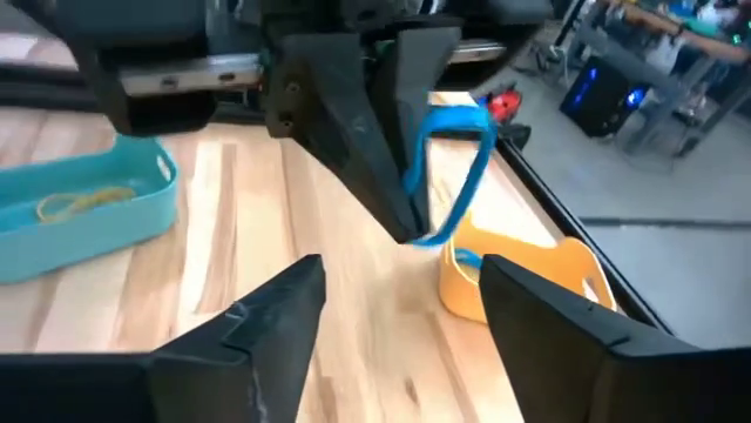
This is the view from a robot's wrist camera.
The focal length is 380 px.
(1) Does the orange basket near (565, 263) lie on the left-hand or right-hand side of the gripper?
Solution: right
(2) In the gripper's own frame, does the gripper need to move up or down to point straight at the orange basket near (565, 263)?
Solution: down
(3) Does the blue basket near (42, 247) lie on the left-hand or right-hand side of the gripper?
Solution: left
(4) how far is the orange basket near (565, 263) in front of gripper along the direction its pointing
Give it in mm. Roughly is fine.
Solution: 261 millimetres
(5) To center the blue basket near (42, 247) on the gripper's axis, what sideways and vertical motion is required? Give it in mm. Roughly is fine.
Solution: left 251 millimetres and down 66 millimetres
